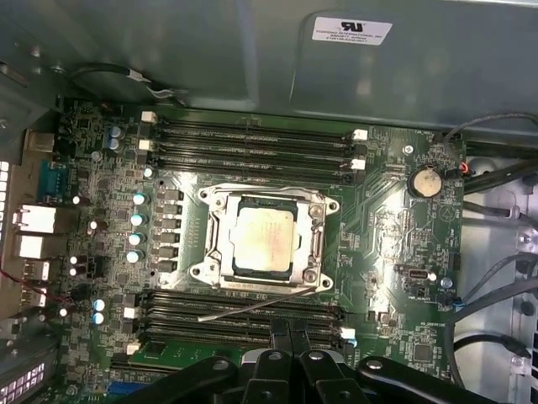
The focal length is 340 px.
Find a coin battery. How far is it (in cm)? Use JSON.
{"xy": [426, 181], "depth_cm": 23.8}
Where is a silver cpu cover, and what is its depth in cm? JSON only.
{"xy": [318, 245], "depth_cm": 23.6}
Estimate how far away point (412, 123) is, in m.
0.24
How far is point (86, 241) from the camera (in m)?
0.24
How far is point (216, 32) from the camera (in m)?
0.15
